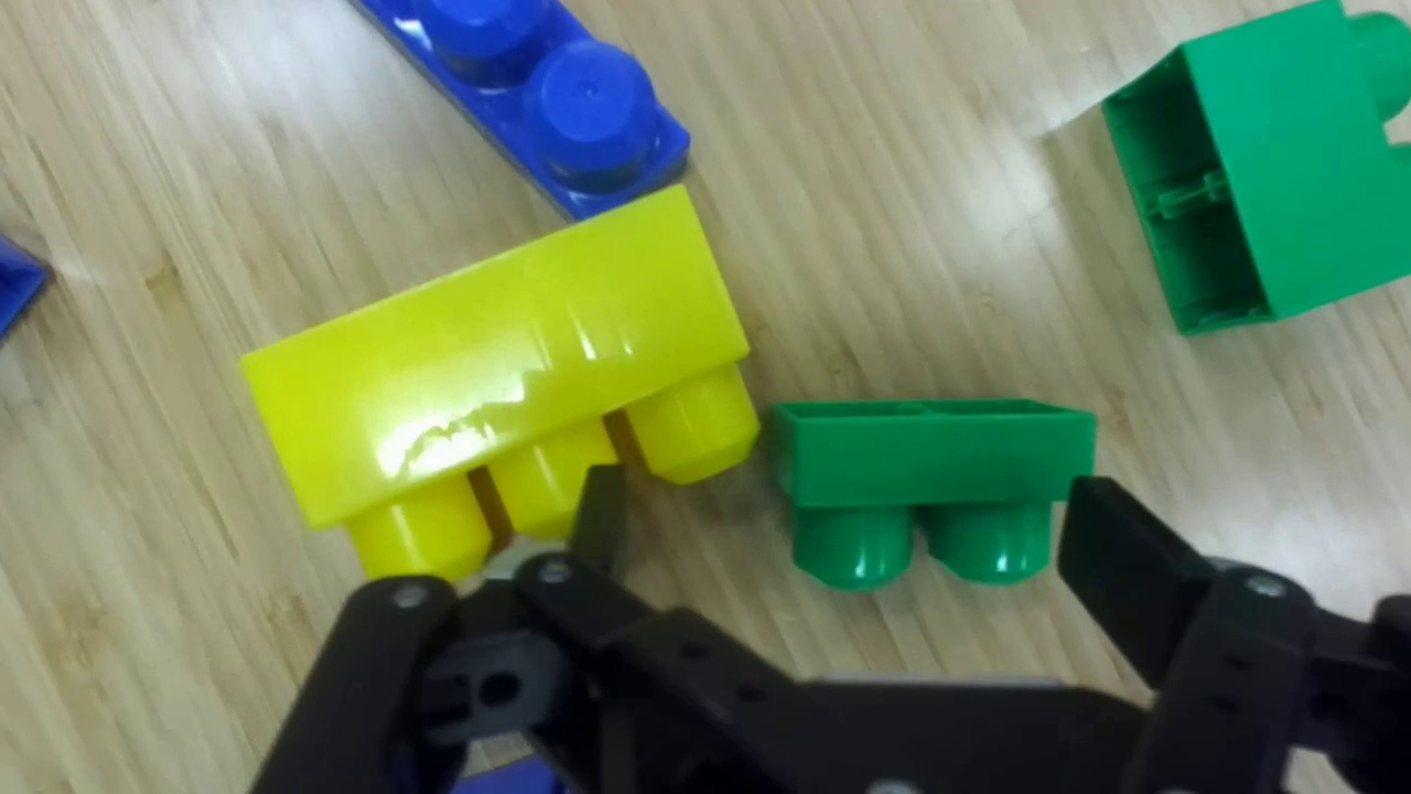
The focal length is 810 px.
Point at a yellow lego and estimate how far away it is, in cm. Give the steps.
Location: (467, 376)
Opposite edges: (293, 489), (736, 315)
Apparent span = √((736 - 293)² + (489 - 315)²) = 476 px
Actual span ≈ 9.3 cm
Depth = focal length × actual span / apparent span = 810 × 9.3 / 476 = 15.8 cm
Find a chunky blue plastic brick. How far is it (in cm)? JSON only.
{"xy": [556, 95], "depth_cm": 15.7}
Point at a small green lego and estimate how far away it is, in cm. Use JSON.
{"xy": [1266, 172], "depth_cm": 17.5}
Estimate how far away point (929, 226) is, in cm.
20.0
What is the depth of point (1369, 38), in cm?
18.2
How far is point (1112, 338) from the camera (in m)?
0.202
